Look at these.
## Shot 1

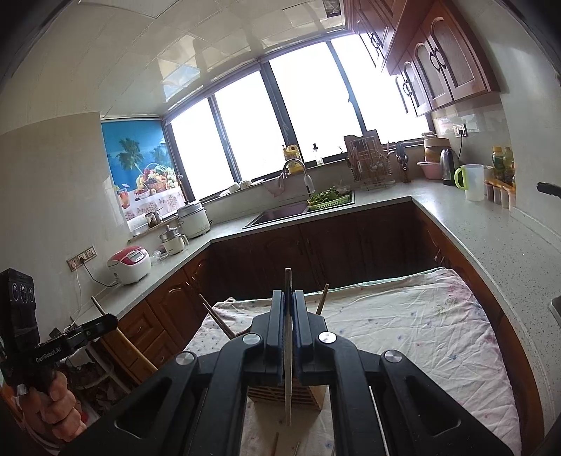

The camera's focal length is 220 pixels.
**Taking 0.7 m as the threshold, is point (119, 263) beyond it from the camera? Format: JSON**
{"answer": true}

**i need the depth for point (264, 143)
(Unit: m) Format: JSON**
{"answer_m": 1.95}

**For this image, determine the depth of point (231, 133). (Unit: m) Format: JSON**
{"answer_m": 1.99}

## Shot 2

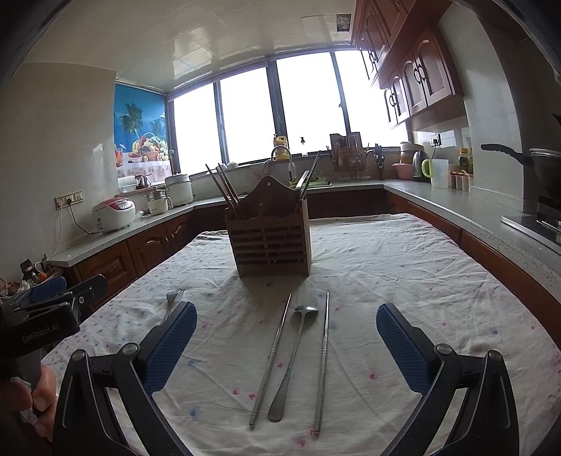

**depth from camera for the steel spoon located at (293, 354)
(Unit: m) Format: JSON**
{"answer_m": 0.22}

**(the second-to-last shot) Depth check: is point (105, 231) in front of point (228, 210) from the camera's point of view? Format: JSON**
{"answer": true}

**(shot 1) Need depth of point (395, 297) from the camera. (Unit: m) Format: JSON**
{"answer_m": 0.50}

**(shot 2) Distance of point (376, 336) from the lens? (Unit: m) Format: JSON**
{"answer_m": 0.22}

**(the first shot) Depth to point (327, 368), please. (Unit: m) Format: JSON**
{"answer_m": 0.07}

